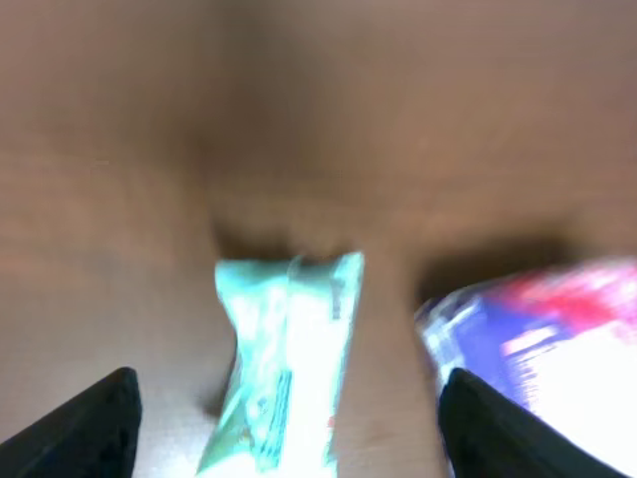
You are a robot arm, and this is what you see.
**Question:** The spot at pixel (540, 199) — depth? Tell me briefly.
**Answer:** About 28.7 cm from the camera.

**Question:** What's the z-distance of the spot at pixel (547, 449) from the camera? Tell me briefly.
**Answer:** It's roughly 6.3 cm from the lens.

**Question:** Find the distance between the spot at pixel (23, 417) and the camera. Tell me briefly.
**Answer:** Close to 20.3 cm.

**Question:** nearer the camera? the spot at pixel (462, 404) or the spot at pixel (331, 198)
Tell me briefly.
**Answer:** That's the spot at pixel (462, 404).

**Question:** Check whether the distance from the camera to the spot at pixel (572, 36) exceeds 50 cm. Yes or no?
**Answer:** no

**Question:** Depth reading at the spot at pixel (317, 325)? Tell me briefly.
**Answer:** About 20.1 cm from the camera.

